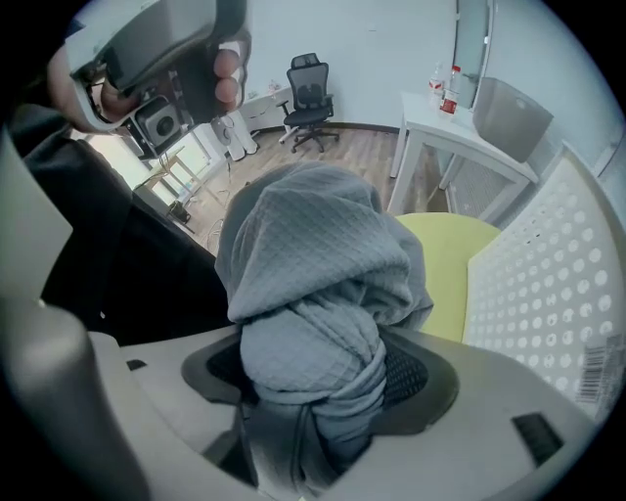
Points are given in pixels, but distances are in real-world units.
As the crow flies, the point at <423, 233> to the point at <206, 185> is 258 cm.
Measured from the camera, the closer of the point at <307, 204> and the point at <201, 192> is the point at <307, 204>.
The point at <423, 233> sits 22 cm from the camera.
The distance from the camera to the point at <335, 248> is 8 cm.
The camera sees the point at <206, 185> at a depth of 181 cm.
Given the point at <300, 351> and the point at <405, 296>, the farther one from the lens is the point at <405, 296>.
